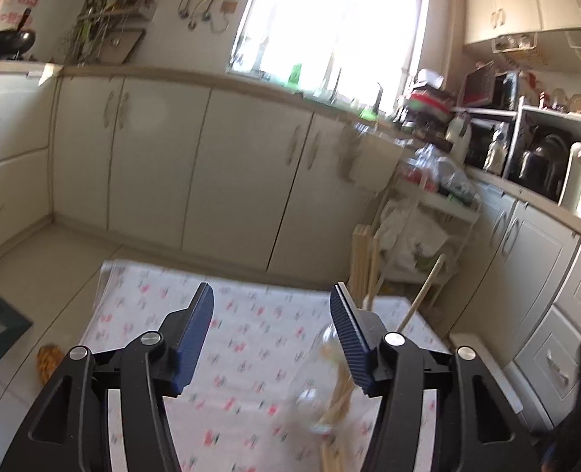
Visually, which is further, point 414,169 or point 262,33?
point 262,33

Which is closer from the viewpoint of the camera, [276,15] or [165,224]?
[165,224]

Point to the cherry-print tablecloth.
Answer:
[255,353]

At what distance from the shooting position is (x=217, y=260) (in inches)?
41.67

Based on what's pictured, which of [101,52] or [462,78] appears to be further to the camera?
[462,78]

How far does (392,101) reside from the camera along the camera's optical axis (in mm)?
1398

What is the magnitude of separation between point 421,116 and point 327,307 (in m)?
1.16

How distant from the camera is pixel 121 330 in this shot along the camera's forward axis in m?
0.23

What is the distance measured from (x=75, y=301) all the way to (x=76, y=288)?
6.6 cm

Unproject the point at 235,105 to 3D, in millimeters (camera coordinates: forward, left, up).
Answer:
(803, 183, 449)

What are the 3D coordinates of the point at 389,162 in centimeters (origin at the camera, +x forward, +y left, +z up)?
(79.9, -33.3, 23.9)

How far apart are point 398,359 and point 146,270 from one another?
0.36 m

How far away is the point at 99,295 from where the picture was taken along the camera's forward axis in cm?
27.5

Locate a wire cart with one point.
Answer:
(419, 222)

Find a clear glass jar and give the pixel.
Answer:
(321, 387)

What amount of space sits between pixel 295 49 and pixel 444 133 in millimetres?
956

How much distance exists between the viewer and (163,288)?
0.32m

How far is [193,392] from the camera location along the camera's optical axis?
0.20m

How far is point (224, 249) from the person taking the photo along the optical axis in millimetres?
1037

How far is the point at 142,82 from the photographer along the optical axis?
2.338 feet
